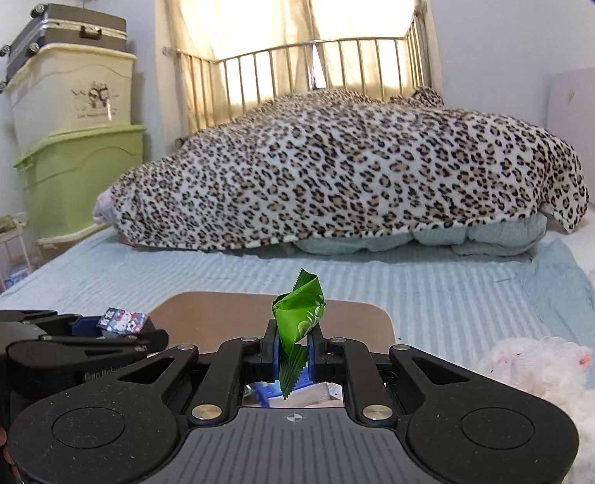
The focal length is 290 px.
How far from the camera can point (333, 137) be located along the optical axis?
63.2 cm

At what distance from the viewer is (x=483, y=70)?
89.7cm

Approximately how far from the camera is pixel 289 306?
112mm

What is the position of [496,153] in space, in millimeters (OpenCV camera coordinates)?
(432, -201, 504)

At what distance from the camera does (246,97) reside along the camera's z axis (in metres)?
1.854

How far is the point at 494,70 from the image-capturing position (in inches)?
34.54

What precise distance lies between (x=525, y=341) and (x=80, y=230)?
1.409 metres

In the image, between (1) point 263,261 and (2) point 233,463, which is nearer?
(2) point 233,463

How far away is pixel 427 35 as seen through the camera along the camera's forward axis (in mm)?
1057

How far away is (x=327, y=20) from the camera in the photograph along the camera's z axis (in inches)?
59.80

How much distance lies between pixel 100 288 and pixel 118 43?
4.480 feet

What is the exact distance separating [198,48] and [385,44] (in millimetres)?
1233

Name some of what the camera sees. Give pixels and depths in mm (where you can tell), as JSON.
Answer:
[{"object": "white plush toy", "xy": [544, 372]}, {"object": "metal headboard", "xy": [315, 66], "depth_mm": 1688}, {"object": "green snack wrapper", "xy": [299, 322]}, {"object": "Hello Kitty box", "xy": [123, 321], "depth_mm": 191}]

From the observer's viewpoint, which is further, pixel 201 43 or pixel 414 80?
pixel 201 43

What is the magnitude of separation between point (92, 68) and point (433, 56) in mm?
1569

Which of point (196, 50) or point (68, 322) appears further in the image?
point (196, 50)

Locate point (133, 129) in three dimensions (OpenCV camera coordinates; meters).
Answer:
(-0.844, -0.599, 1.256)

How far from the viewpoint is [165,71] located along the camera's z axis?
1337mm
